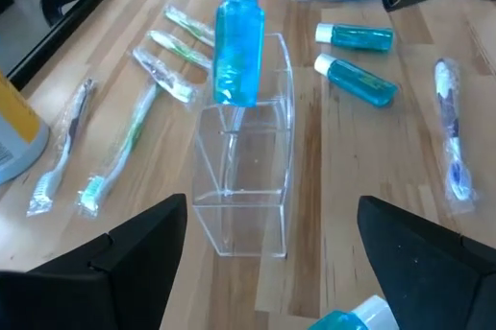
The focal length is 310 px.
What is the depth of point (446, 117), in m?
0.29
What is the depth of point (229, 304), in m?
0.22
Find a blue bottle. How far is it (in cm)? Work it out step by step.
Location: (359, 82)
Endpoints: (315, 61), (391, 98)
Size in pixels = √((391 − 315)² + (98 − 61)²) = 85 px
Physical size ≈ 9.5 cm
Distance = focal length × physical size / size in pixels = 310 × 9.5 / 85 = 34.6 cm
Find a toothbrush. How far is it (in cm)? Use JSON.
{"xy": [41, 201], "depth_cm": 29.7}
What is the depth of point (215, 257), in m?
0.24
